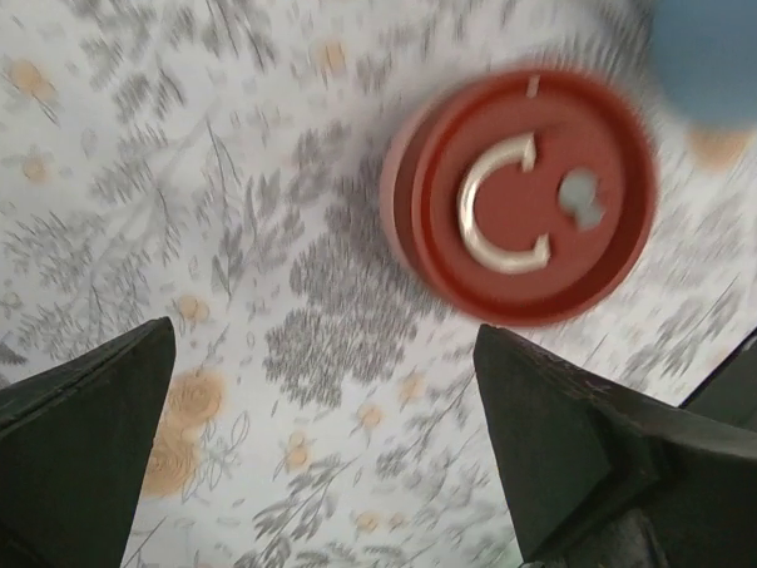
In the image, the sideways direction away from the red lid for the gripper is left.
Relative to the red lid at 553,115, the cream C-shaped handle at 515,151 is, in the camera's directions, 1.6 centimeters left, 1.5 centimeters down and 0.1 centimeters back.
